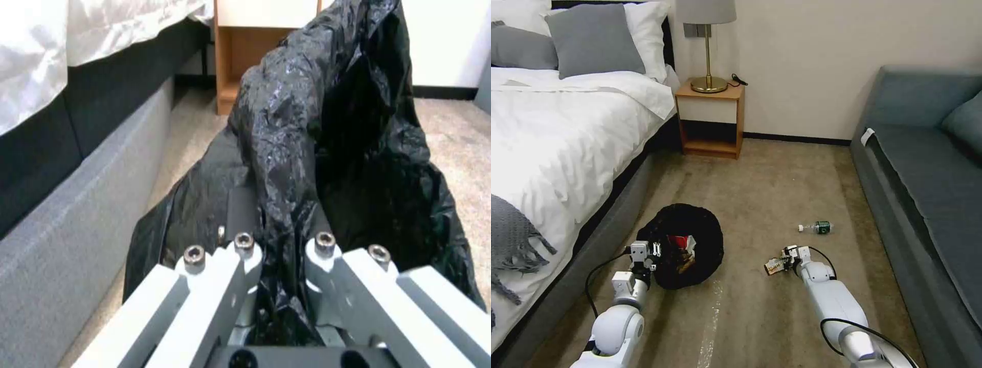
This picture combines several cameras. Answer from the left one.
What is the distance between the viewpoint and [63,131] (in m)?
0.379

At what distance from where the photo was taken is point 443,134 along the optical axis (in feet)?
3.155

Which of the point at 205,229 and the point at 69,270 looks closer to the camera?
the point at 205,229

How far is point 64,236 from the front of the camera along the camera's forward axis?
0.350 metres

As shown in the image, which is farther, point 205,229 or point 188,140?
point 188,140

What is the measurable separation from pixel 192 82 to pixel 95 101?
967mm

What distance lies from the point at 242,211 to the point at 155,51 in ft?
2.168

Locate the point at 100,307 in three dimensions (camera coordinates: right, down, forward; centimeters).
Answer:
(-25.4, 16.6, 43.8)

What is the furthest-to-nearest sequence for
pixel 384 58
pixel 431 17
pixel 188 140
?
pixel 431 17 > pixel 188 140 > pixel 384 58

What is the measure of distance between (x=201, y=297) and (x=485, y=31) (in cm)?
158.6

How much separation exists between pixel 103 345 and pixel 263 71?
0.121 metres

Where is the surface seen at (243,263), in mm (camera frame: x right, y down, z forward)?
(0, 21, 89)

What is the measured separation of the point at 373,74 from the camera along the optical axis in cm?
16.4

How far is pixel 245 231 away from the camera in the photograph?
98 mm

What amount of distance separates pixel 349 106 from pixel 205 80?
1246 mm

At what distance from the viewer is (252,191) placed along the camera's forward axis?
4.65 inches

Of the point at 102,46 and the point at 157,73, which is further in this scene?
the point at 157,73

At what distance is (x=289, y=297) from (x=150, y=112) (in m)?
0.639

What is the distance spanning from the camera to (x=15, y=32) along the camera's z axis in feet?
0.748

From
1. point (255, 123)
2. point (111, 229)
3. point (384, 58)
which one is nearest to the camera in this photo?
point (255, 123)

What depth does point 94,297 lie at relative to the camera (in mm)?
419

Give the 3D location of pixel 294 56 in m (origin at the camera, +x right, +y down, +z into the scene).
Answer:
(0.028, -0.053, 0.138)

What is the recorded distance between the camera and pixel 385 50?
0.158 m
